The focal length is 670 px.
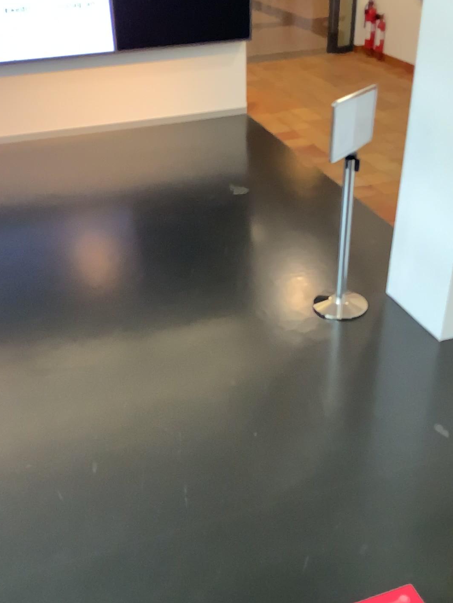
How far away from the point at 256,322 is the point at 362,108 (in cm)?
145

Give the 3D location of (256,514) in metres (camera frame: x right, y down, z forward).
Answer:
(0.13, 0.94, 2.97)

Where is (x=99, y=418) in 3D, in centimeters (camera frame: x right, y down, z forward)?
(-66, 61, 352)

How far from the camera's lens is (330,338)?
411 cm

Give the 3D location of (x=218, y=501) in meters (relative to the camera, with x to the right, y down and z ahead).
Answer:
(-0.04, 0.90, 3.03)

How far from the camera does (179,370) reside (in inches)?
152

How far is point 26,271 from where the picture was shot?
4920mm

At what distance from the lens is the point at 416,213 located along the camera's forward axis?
13.2ft

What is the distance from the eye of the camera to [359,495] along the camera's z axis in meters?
3.05

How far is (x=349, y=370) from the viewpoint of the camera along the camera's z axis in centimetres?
383

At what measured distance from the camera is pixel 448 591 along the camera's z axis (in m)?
2.63

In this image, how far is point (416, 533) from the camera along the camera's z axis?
2.87 metres

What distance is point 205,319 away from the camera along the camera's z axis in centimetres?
432

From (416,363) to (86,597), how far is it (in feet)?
7.23

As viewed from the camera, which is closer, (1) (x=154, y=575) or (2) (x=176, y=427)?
(1) (x=154, y=575)

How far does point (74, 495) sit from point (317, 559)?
3.69 feet

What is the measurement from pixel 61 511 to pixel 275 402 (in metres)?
1.24

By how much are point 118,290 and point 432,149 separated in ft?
7.30

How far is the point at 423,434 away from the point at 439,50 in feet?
6.47
